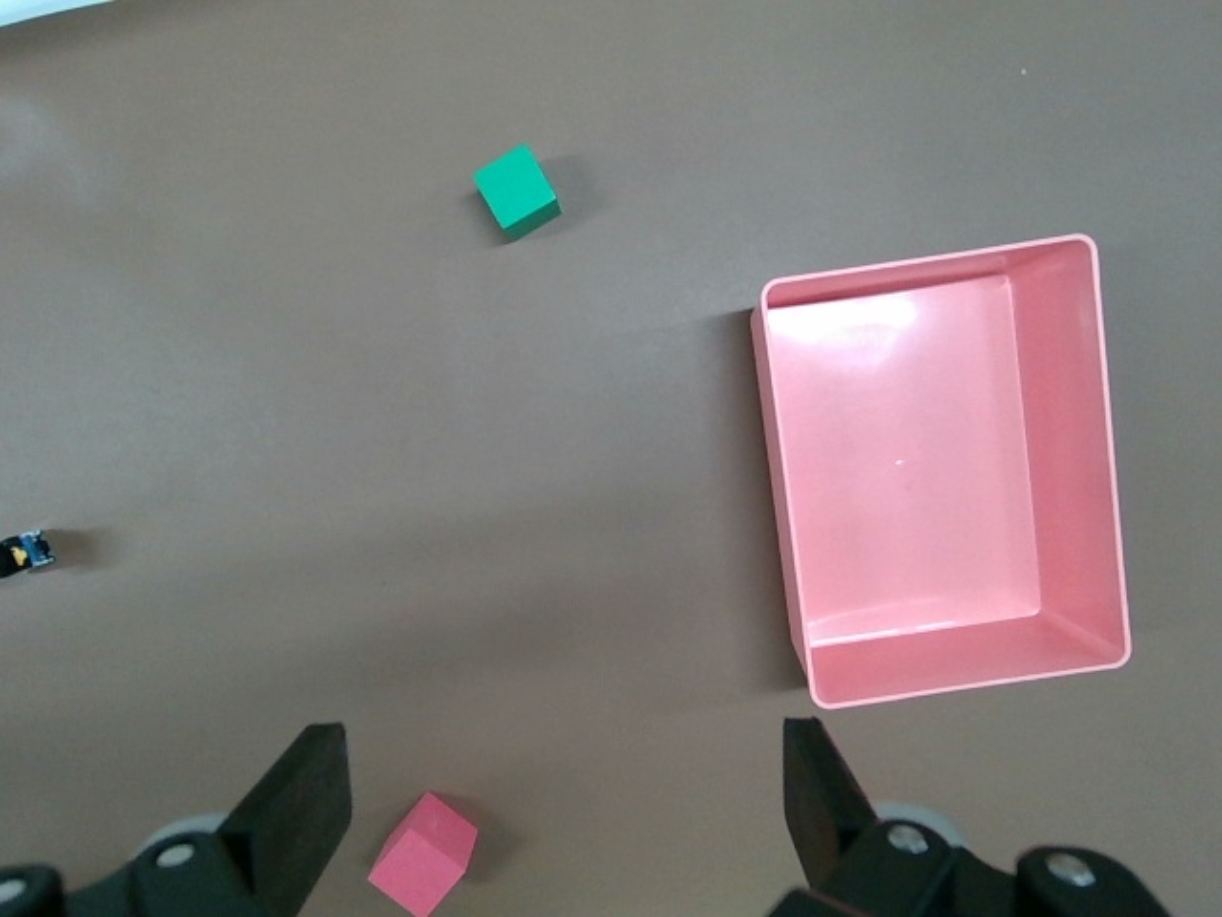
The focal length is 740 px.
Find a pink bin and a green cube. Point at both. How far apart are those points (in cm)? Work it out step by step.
Pink bin: at (936, 386), depth ≈ 62.5 cm
Green cube: at (516, 190), depth ≈ 56.7 cm
Gap in the image plane ≈ 37.8 cm
Depth gap = 62.5 - 56.7 = 5.8 cm
Total distance = √(gap in the image plane² + depth gap²) = √(37.8² + 5.8²) = 38.2 cm
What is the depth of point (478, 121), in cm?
60.6
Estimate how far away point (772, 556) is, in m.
0.64
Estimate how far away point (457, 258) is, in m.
0.62
